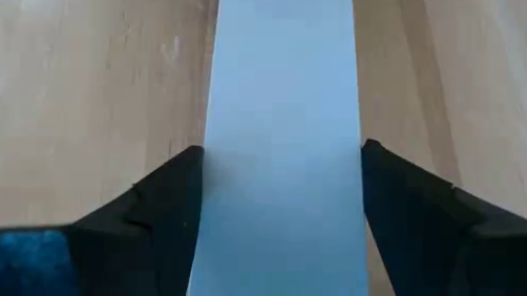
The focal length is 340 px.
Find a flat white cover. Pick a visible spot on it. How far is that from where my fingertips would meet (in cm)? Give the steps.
Where the fingertips would meet: pixel (286, 166), depth ≈ 10.9 cm
Flat white cover: pixel (280, 128), depth ≈ 10.0 cm
Ahead = object depth − fingertip depth = 10.0 − 10.9 = -0.9 cm
Right of the fingertips ≈ -0.3 cm
Down from the fingertips ≈ -1.2 cm
Total distance = √(ahead² + right² + down²) = √((-0.9)² + (-0.3)² + (-1.2)²) = 1.5 cm
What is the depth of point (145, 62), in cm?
17.3
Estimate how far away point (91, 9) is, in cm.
18.8
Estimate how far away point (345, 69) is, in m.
0.106
